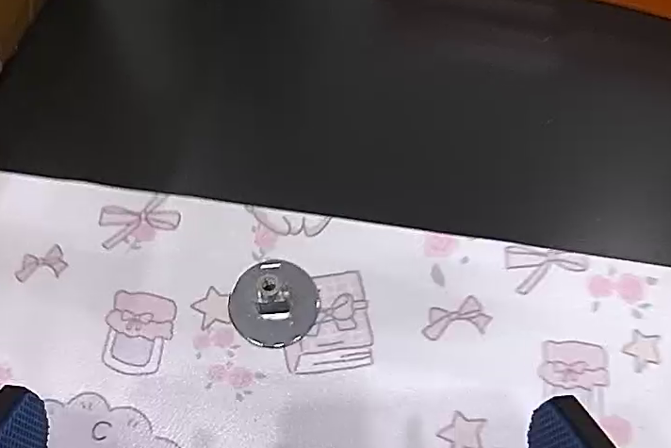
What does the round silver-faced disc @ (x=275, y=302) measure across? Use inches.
Approximately 1.5 in.

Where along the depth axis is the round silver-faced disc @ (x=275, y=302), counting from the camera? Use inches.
Approximately 9.6 in.

